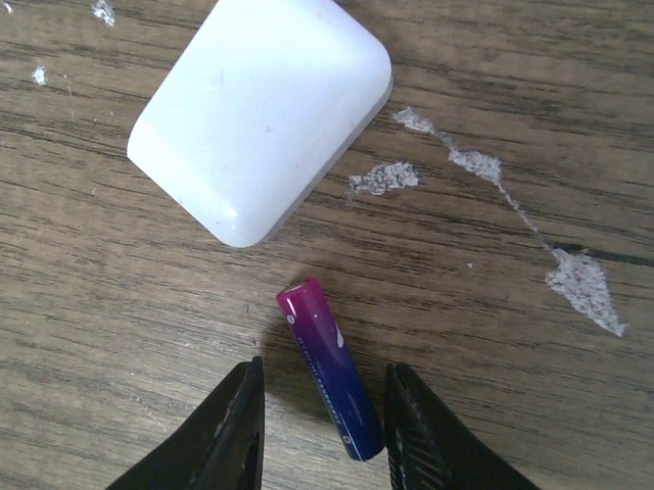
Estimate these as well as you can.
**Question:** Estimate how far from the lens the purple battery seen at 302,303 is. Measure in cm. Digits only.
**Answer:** 8.9

